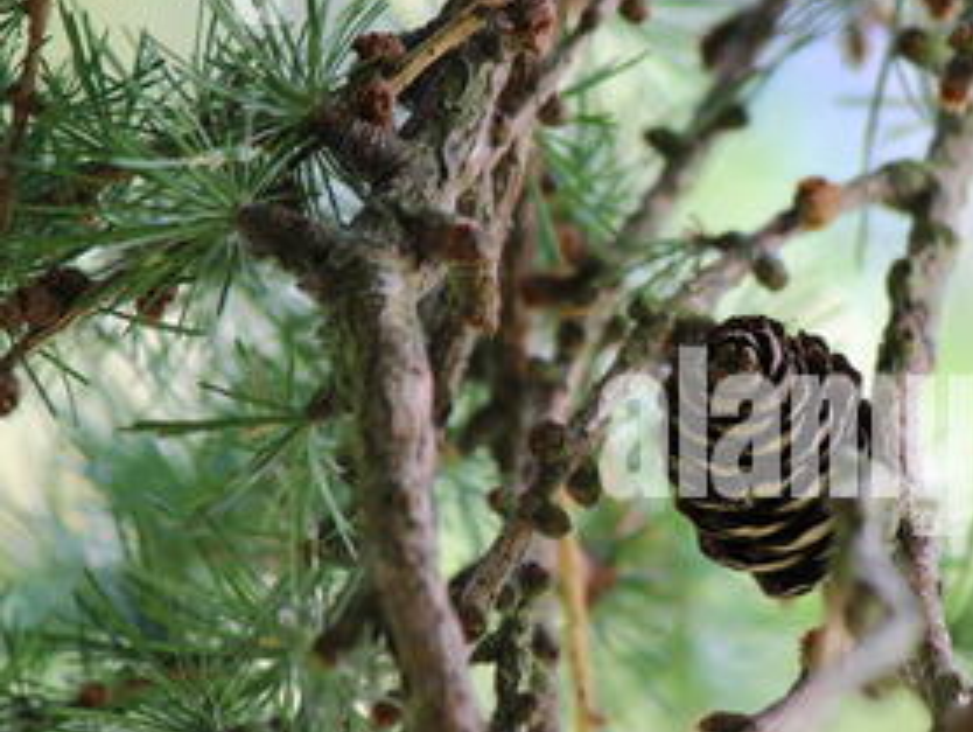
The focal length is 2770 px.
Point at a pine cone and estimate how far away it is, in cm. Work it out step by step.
Location: (761, 446)
Endpoints: (750, 316), (778, 597)
Size in pixels = sqrt((778 - 750)**2 + (597 - 316)**2) = 282 px
Physical size ~ 3.4 cm
Distance from the camera = focal length * physical size / size in pixels = 2770 * 3.4 / 282 = 33.4 cm
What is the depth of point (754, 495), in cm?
33.2
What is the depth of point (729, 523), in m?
0.335
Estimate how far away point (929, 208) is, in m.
0.380
